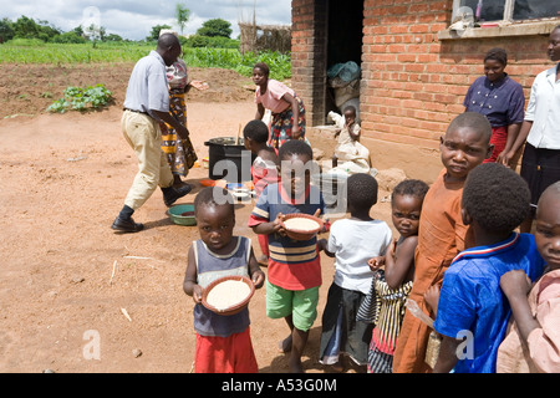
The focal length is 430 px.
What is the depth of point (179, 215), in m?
4.992
